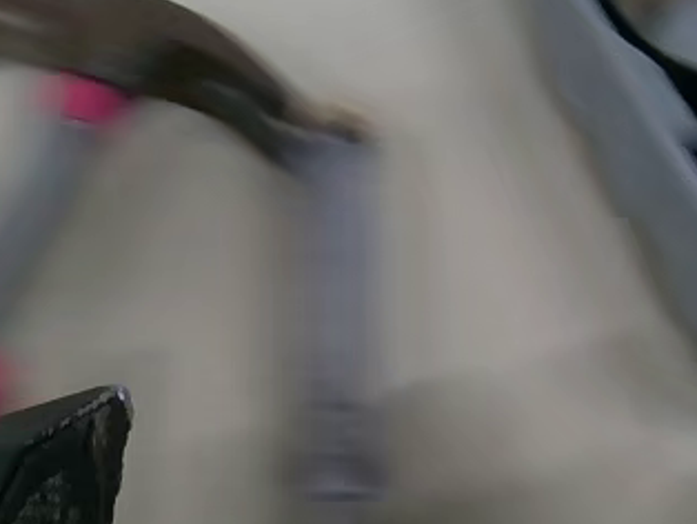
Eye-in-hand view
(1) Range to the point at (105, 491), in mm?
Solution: 94 mm.
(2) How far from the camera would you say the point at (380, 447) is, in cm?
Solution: 12.5 cm.
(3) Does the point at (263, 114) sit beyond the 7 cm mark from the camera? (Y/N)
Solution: Y.
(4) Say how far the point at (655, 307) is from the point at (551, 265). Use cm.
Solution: 1.8 cm.
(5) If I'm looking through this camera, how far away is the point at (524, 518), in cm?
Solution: 12.1 cm.
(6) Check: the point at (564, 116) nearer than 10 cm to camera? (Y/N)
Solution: N.
